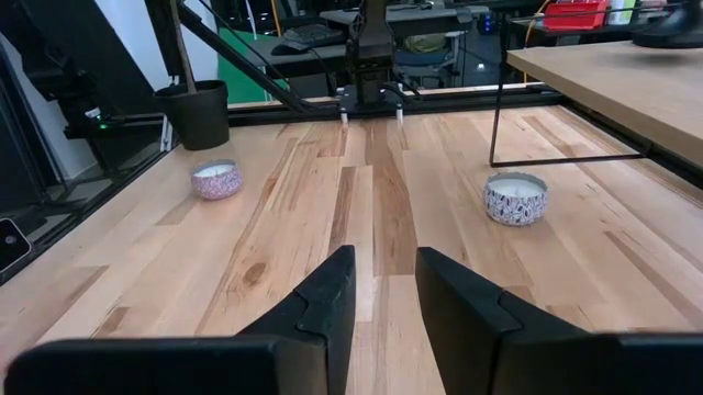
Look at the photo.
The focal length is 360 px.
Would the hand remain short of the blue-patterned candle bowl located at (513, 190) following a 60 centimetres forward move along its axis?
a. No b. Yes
a
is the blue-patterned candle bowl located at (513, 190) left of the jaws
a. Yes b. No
b
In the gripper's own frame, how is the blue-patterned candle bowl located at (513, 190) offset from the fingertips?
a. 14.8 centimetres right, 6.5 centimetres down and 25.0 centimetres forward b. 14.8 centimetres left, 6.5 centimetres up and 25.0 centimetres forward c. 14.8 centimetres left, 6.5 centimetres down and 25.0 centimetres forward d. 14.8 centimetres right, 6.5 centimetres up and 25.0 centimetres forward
a
